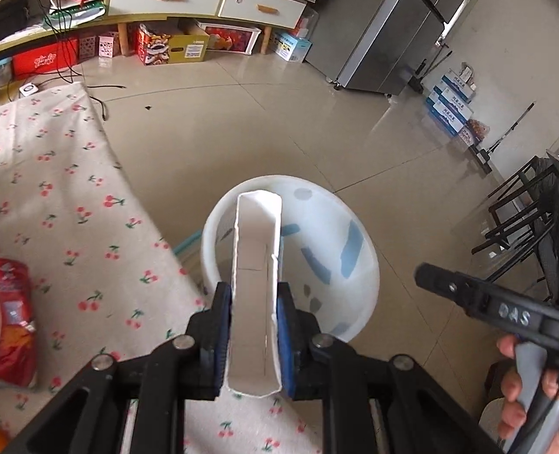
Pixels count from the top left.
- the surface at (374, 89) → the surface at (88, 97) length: 172.5 centimetres.
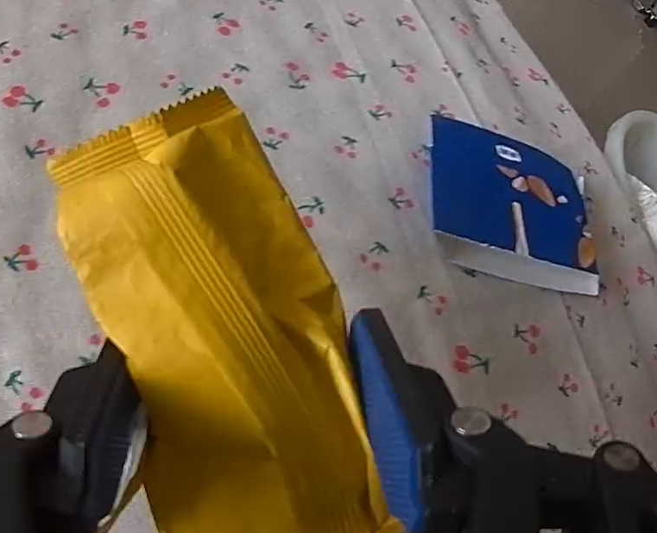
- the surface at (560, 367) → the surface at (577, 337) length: 2.0 centimetres.
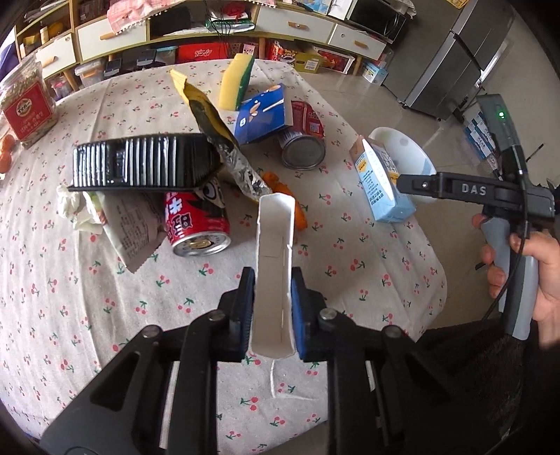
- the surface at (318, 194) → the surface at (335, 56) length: 144.2 centimetres.
